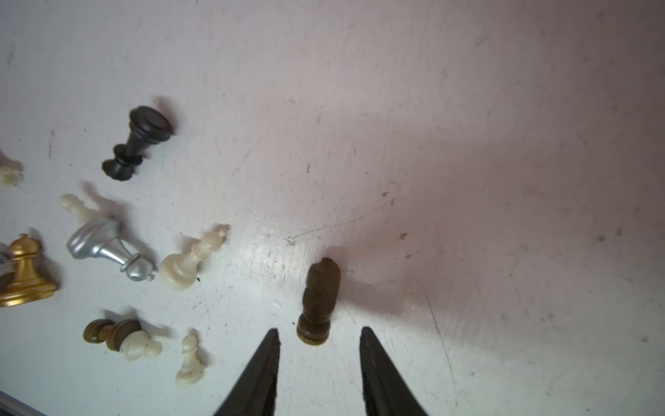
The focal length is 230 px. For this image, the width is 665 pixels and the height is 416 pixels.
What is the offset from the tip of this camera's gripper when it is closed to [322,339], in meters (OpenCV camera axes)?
(0.000, 0.010, 0.018)

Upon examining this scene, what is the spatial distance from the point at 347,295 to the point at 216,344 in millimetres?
90

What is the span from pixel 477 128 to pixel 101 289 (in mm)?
236

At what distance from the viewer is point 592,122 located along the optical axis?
8.9 centimetres

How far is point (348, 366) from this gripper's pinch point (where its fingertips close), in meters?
0.050

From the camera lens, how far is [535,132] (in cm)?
9.3

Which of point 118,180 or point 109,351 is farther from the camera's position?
point 109,351

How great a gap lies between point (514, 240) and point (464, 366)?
6.4 centimetres

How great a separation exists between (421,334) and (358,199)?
0.072 m

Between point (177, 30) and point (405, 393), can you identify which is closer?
point (405, 393)

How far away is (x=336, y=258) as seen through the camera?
120mm

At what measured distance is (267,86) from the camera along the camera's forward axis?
0.110 meters

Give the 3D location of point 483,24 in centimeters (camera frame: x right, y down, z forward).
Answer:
(6.4, -6.6, 9.1)

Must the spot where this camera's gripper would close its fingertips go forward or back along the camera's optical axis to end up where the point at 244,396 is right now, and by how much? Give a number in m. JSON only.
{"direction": "back", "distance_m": 0.033}

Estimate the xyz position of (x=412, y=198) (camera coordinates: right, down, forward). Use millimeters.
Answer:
(42, -4, 107)

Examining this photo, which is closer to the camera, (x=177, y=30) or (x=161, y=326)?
(x=177, y=30)

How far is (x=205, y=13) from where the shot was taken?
110mm

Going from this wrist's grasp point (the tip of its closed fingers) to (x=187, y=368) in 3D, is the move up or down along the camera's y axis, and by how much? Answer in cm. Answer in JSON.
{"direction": "down", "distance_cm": 4.2}

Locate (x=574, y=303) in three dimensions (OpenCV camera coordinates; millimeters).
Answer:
(111, 39, 101)

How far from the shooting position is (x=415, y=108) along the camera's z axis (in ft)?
0.328

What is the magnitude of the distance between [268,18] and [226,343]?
166mm

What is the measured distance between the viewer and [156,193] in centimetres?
13.3

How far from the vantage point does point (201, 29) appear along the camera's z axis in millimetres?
111

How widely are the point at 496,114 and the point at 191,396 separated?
0.760 feet

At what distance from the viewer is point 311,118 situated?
0.109 metres

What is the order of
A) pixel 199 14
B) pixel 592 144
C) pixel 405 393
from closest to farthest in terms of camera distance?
pixel 405 393 < pixel 592 144 < pixel 199 14

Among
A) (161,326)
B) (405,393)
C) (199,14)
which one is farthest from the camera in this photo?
(161,326)
